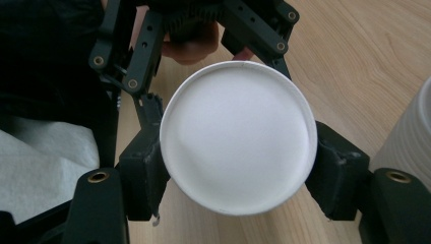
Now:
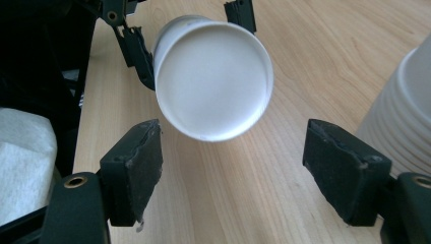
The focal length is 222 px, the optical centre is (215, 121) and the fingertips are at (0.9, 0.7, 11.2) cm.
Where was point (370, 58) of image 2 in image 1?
[407, 56]
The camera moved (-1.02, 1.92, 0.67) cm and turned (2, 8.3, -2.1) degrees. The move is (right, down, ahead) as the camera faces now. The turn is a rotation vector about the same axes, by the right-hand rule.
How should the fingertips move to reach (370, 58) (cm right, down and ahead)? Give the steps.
In image 1: (407, 56)
Lens distortion: small
Corrected for the turn = (407, 56) rotated by (-2, -8.3, 2.1) degrees = (357, 76)
Parallax in y = 76 - 58 = 18 px
Pixels from centre = 76 - 121 = -45 px
Depth = (focal length * move down - pixels from centre * move ahead) / parallax = (222 * 1.92 - (-45) * 0.67) / 18 = (426.24 - (-30.15)) / 18 = 456.39 / 18 = 25.4 cm
Right of the camera ≈ 18.0 cm
Down from the camera ≈ -7.3 cm
From the fingertips = (right, down, depth) - fingertips = (18.0, -7.3, 25.4) - (0.9, 0.7, 11.2) = (17.1, -8.0, 14.2) cm
Between the fingers? no
